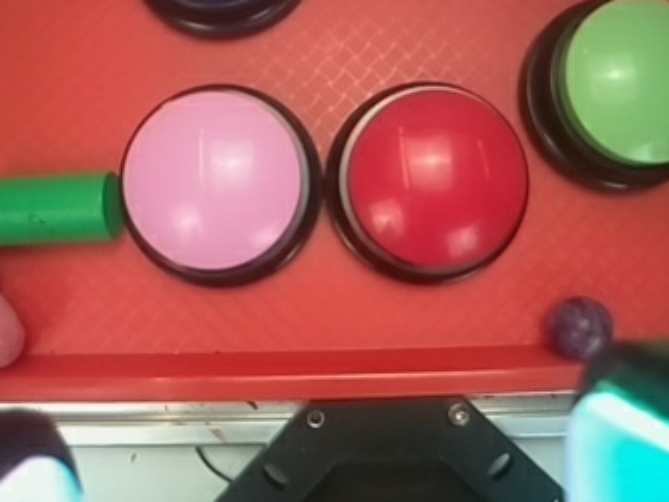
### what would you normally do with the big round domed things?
they're buttons, so you press them to set something off, like a sound or a light.

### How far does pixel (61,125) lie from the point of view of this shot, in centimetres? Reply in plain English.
28.8 centimetres.

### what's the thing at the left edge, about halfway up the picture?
a green cylinder

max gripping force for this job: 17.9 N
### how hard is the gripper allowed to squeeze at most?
it can squeeze with up to 17.9 N.

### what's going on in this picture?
a few round push buttons in different colours sit on a red surface, along with a green cylinder and a small dark purple ball.

